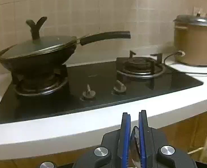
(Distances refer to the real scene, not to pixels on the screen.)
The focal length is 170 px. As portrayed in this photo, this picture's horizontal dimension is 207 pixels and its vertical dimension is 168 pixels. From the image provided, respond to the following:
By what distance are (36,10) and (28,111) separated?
1.794 ft

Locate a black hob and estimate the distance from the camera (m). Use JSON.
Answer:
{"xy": [93, 91], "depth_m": 0.533}

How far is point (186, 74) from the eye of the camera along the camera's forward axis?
67.2 centimetres

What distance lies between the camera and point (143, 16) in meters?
0.93

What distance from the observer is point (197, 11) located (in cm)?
99.8

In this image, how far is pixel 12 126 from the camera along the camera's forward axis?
0.40 meters

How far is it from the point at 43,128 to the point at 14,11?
65.0cm

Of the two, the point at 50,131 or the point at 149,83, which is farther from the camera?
the point at 149,83

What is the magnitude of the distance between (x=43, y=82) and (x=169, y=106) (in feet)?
1.40

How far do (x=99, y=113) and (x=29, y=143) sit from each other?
19.9 cm

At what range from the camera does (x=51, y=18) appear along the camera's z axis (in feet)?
2.66

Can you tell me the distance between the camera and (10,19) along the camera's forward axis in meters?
0.75

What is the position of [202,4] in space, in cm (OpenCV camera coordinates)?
(68.1, -56.4, 99.4)

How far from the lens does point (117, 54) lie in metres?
0.97

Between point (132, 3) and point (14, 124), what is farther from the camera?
point (132, 3)

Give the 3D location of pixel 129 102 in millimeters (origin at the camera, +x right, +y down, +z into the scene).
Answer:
(75, 53, 497)

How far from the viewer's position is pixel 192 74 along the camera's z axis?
2.175ft

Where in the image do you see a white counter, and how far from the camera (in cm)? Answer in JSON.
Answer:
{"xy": [67, 127], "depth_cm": 40.3}

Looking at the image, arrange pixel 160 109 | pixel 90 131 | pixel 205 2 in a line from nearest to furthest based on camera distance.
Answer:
pixel 90 131 < pixel 160 109 < pixel 205 2
